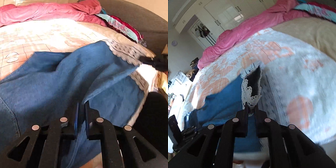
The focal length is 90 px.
Question: What's the camera's distance to the pants at (55,90)?
[A] 92 millimeters
[B] 140 millimeters
Answer: B

Question: Where along the depth axis is the bed at (25,36), counting from the camera?
[A] 279 millimeters
[B] 174 millimeters
Answer: A

Question: How far do you reckon the bed at (25,36) is from the pants at (55,90)?
[A] 318 millimeters
[B] 154 millimeters
Answer: A

